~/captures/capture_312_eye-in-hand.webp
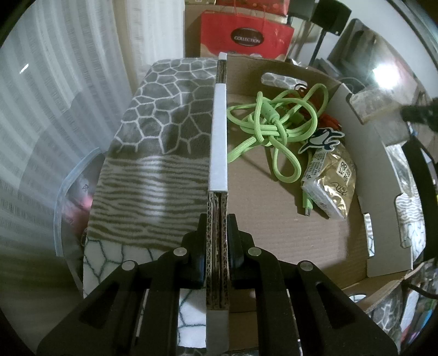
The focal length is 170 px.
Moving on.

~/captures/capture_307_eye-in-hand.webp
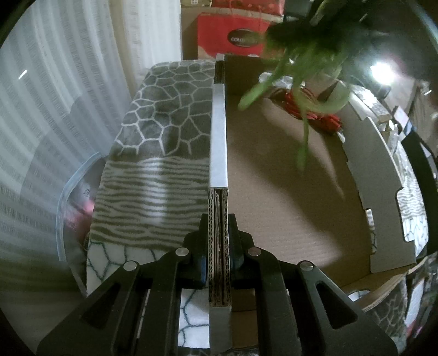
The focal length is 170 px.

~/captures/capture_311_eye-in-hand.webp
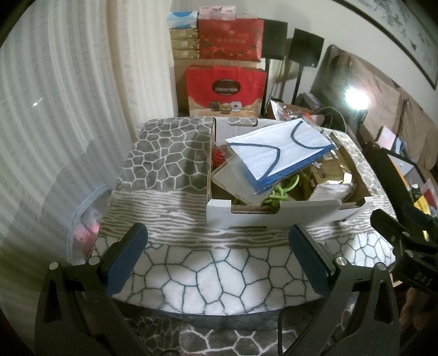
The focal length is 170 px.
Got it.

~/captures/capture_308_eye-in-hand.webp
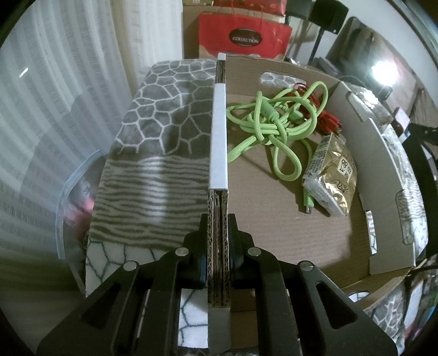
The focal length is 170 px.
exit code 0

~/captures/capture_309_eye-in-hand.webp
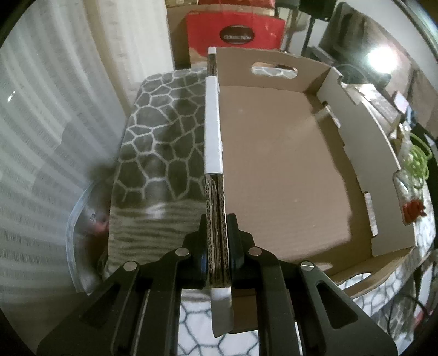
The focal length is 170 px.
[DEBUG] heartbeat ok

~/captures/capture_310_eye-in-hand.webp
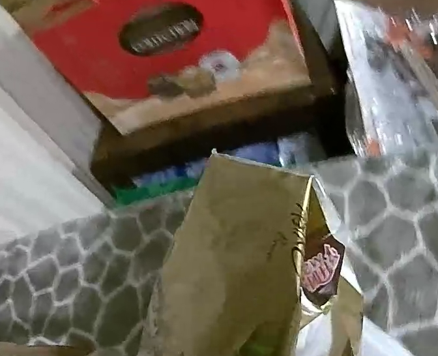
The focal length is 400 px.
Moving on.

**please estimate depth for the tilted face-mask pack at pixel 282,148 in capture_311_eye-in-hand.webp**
0.250m

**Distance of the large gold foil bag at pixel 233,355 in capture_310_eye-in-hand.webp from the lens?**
0.084m

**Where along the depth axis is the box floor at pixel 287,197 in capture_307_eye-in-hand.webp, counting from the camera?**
0.149m

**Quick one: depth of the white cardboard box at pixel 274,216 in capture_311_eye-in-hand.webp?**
0.186m

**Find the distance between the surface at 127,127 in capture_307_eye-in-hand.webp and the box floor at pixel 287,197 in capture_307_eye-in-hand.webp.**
0.197m

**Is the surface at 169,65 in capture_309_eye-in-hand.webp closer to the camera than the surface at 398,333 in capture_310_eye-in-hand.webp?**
nope

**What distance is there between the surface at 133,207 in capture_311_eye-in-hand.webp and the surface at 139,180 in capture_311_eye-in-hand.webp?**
0.054m

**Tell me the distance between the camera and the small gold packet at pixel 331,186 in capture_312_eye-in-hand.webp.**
0.147m

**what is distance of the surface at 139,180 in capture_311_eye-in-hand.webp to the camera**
0.275m

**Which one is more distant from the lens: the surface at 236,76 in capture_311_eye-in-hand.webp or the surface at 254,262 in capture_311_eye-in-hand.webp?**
the surface at 236,76 in capture_311_eye-in-hand.webp

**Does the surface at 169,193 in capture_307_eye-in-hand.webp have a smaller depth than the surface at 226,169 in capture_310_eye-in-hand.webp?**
nope

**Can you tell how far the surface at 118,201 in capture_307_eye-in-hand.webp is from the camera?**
0.139m

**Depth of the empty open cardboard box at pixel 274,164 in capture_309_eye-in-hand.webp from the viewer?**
0.162m

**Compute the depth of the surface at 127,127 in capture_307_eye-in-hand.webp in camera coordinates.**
0.182m

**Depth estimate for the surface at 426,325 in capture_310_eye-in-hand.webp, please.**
0.164m

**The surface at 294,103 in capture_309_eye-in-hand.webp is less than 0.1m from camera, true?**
nope

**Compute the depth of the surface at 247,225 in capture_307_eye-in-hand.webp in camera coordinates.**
0.137m

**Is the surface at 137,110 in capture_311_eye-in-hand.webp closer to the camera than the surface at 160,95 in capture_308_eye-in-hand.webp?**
nope

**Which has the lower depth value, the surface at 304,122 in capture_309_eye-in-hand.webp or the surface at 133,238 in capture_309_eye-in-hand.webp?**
the surface at 133,238 in capture_309_eye-in-hand.webp

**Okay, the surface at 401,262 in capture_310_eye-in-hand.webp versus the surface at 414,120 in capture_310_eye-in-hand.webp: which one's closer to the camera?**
the surface at 401,262 in capture_310_eye-in-hand.webp

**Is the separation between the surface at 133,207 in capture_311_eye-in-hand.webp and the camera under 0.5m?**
yep

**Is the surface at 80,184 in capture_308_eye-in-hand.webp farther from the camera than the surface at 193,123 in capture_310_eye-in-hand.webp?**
nope

